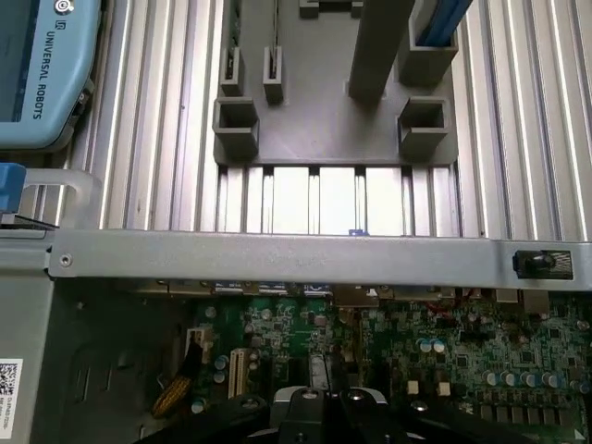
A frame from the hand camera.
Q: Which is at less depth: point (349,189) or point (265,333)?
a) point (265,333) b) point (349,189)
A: a) point (265,333)
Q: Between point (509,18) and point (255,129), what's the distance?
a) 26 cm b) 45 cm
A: a) 26 cm
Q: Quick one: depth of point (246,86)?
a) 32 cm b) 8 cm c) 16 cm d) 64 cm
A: a) 32 cm
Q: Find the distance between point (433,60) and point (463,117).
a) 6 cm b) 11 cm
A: a) 6 cm
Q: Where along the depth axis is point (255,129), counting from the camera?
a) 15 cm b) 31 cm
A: b) 31 cm
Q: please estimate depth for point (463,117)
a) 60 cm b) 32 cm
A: b) 32 cm
